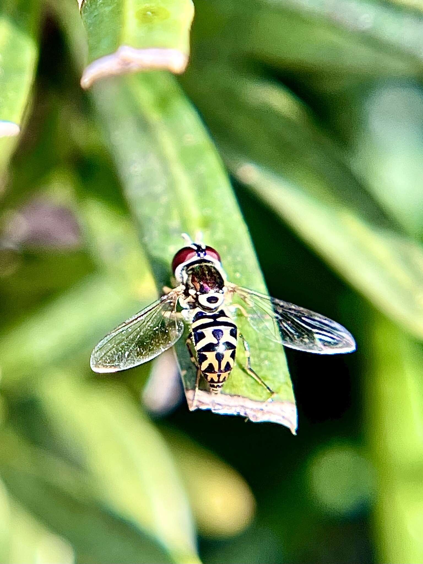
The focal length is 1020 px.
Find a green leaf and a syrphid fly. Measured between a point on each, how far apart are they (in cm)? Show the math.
Green leaf: pixel (189, 205), depth ≈ 4.5 cm
Syrphid fly: pixel (214, 324), depth ≈ 4.6 cm
Offset across the image ≈ 0.5 cm
Depth offset = 4.6 - 4.5 = 0.1 cm
Distance = √(offset across the image² + depth offset²) = √(0.5² + 0.1²) = 0.5 cm
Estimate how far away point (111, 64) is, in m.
0.036
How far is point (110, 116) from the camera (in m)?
0.048
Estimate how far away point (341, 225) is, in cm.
4.9
